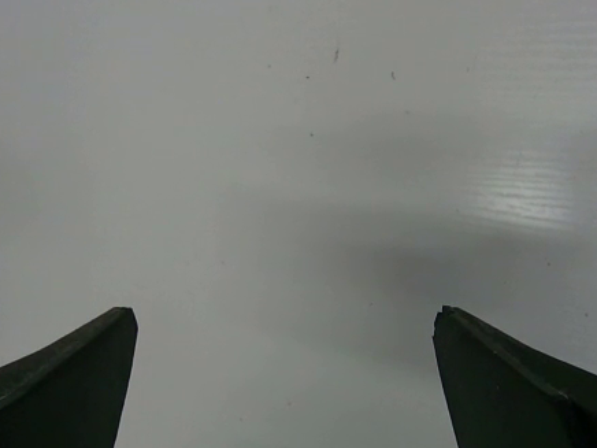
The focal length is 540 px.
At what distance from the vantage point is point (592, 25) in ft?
0.865

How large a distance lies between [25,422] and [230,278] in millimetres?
281

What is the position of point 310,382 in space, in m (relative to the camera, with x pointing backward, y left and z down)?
(-0.341, -0.007, 0.102)

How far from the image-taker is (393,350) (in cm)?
31.5

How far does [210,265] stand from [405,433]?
16.8 centimetres

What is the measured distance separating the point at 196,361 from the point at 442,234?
197 mm

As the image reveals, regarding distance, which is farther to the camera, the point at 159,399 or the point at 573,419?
the point at 159,399

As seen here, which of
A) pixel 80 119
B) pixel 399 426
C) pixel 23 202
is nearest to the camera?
pixel 399 426

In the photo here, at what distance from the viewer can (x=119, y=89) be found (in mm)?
406

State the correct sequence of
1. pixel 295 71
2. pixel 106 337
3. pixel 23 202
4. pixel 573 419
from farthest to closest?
pixel 23 202 > pixel 295 71 > pixel 106 337 > pixel 573 419

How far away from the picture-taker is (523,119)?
279 millimetres

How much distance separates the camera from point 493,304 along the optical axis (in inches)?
11.35

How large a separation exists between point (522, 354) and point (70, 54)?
42.6 centimetres

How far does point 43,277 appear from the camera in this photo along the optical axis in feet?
1.494

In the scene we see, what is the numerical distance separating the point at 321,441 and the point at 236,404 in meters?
0.066

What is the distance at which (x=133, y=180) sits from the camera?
0.403 metres

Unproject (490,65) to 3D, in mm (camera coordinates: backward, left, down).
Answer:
(-286, -101, -83)

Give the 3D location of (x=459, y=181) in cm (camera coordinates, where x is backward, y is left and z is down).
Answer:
(-29.5, -8.7, -2.3)

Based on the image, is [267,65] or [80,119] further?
[80,119]

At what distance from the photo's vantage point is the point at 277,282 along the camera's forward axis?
0.349 m

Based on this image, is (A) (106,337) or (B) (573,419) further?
(A) (106,337)

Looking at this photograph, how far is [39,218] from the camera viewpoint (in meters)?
0.455

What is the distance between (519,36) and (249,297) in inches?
8.71
